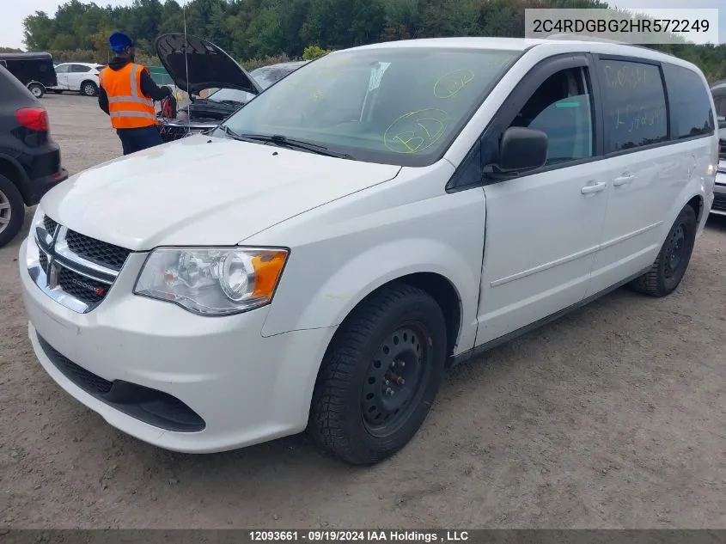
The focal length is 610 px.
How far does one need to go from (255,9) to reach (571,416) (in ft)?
241

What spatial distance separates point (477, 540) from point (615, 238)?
227 cm

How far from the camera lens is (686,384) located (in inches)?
142

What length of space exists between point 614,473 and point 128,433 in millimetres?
2086

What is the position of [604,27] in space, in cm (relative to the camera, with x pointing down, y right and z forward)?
(-346, 341, 862)

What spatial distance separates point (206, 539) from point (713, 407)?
9.05ft

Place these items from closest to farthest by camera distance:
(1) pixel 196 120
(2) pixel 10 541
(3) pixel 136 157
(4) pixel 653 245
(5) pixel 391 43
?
(2) pixel 10 541 < (3) pixel 136 157 < (5) pixel 391 43 < (4) pixel 653 245 < (1) pixel 196 120

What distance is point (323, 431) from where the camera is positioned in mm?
2443

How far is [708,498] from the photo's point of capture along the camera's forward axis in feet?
8.61

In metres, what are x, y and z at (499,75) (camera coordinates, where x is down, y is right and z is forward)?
(-0.96, 0.67, 2.99)

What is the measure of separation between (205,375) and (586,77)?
8.96 feet

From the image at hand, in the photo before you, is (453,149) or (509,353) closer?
(453,149)

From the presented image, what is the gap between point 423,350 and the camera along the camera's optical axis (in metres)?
2.81

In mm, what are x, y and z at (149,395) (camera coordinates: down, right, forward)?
(460, -795, 2271)

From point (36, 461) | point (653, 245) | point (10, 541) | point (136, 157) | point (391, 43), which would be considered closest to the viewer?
point (10, 541)

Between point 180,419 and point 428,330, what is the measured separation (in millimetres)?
1128

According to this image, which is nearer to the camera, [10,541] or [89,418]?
[10,541]

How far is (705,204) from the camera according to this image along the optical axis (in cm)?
505

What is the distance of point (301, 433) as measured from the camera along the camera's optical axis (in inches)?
114

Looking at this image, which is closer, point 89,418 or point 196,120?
point 89,418

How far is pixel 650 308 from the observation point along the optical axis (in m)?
4.79

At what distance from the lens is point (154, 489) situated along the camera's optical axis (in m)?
2.47

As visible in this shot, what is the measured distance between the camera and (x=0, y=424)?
281cm
